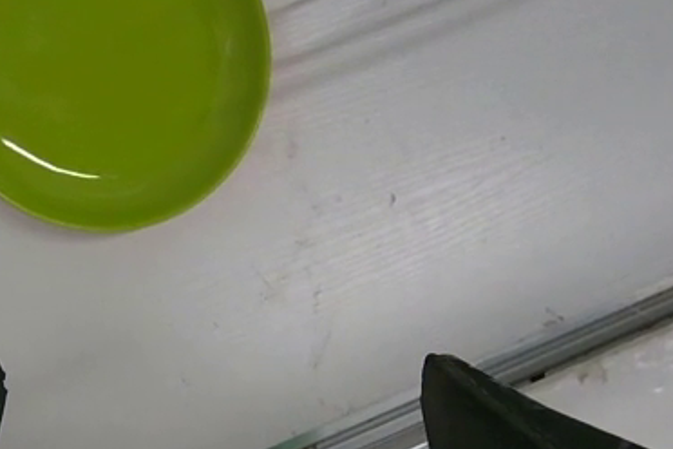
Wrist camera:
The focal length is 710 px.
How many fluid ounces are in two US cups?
16 fluid ounces
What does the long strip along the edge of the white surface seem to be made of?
Metal, by the look of it
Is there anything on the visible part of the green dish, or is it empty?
It's empty
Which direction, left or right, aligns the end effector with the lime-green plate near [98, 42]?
left
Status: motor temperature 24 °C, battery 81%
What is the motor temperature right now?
The motor temperature is 24 °C.
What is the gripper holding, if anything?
Nothing
